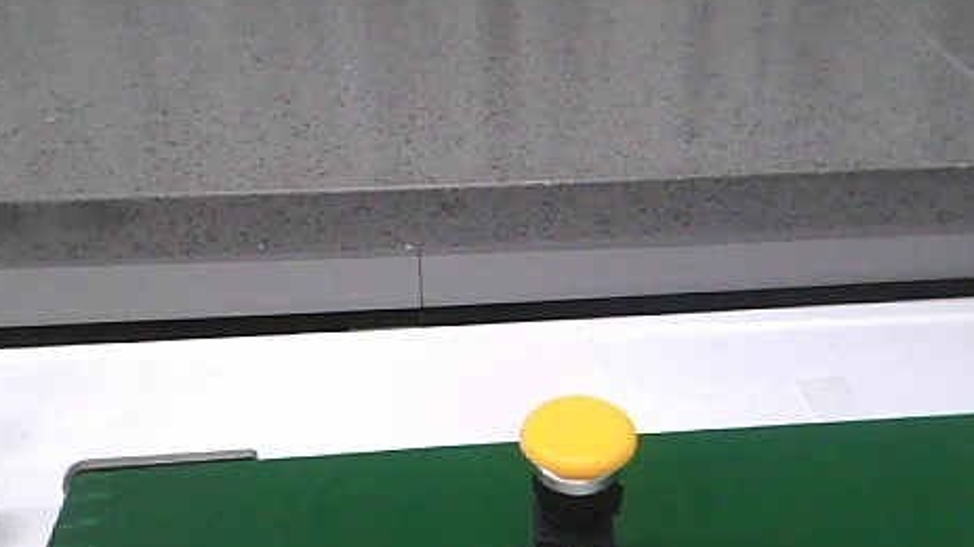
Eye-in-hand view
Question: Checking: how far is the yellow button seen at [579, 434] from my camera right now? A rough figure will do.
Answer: Approximately 342 millimeters

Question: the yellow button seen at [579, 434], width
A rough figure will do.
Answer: Approximately 38 millimeters

